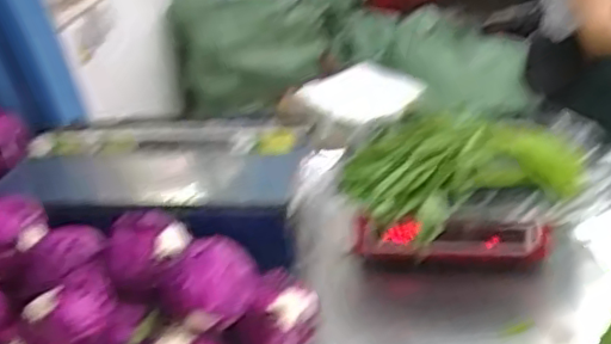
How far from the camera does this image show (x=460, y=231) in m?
1.036

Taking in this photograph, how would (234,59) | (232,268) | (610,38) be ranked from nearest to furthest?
1. (232,268)
2. (610,38)
3. (234,59)

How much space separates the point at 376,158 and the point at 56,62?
4.075ft

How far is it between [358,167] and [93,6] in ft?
3.888

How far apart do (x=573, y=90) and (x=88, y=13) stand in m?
1.284

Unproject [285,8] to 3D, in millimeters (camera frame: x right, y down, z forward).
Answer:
(-69, -572, 2522)

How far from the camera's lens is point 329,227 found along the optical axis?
3.752 feet

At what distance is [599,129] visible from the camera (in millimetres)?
1147

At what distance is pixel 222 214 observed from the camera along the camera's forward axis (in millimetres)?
1037

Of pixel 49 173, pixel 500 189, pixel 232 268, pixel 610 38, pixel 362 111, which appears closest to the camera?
pixel 232 268

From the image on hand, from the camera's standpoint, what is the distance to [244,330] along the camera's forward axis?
3.049 ft

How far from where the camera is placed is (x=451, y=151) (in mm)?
1045

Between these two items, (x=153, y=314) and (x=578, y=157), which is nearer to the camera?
(x=153, y=314)

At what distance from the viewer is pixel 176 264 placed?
34.73 inches

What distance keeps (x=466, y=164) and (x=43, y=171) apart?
0.704m

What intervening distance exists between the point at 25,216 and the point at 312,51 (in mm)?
1652

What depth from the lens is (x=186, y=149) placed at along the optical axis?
1219 mm

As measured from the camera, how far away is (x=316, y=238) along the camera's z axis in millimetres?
1151

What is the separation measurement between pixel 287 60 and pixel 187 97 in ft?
1.416

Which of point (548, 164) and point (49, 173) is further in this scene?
point (49, 173)

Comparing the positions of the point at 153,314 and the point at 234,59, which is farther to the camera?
the point at 234,59

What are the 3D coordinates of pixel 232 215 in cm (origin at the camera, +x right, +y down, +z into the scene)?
(-10.5, 6.2, 103.1)

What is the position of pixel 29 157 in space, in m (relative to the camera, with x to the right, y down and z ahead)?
(-0.483, -0.026, 1.264)
